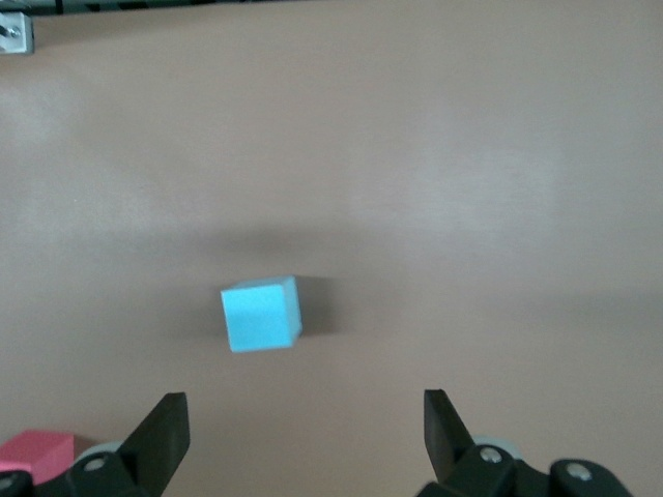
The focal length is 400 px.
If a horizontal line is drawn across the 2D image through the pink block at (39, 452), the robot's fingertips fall above it.
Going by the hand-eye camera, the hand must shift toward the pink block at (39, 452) down.
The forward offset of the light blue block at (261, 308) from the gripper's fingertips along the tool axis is 21.0cm.
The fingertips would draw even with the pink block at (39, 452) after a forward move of 24.5cm.
